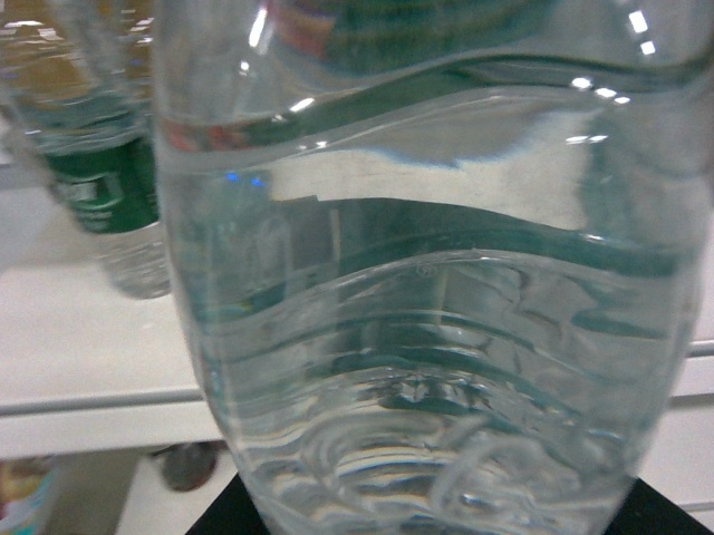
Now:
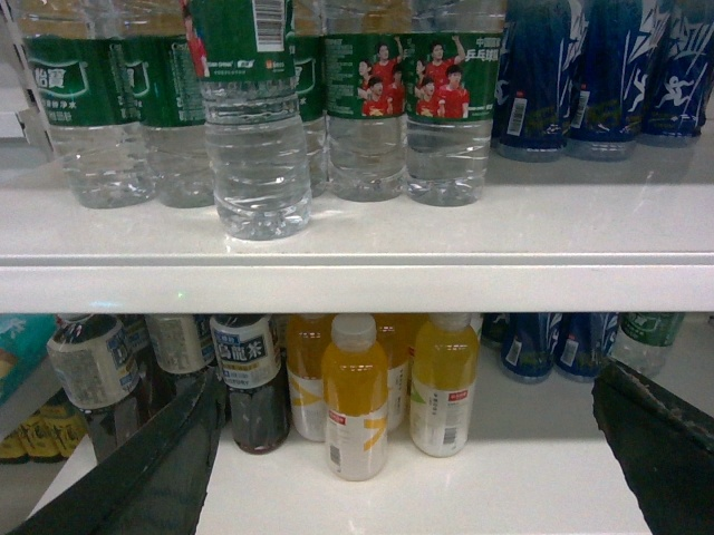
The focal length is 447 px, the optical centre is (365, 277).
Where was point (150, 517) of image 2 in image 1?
on the gripper
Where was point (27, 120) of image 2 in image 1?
[11, 144]
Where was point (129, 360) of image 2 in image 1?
hidden
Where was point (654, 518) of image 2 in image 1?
on the gripper
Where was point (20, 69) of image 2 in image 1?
out of view
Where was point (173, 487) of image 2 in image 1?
on the gripper
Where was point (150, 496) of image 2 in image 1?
on the gripper
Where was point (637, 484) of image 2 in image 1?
on the gripper
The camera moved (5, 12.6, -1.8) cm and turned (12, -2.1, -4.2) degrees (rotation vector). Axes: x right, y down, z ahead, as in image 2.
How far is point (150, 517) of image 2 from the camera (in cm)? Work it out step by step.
Match in image 1: it moves with the camera, so can't triangulate
Depth by eye ≈ 7.0 cm
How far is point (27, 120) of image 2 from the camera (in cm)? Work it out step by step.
Match in image 1: (11, 144)
Lens distortion: small
Corrected for the turn = (11, 144) rotated by (-12, 2.1, 4.2) degrees = (58, 220)
Shift in y = 220 - 120 = 100 px
Pixels from centre = 220 - 277 = -57 px
Depth = (focal length × move down - pixels from centre × move ahead) / shift = (447 × 12.6 - (-57) × (-1.8)) / 100 = (5632.2 - 102.6) / 100 = 5529.6 / 100 = 55.3 cm
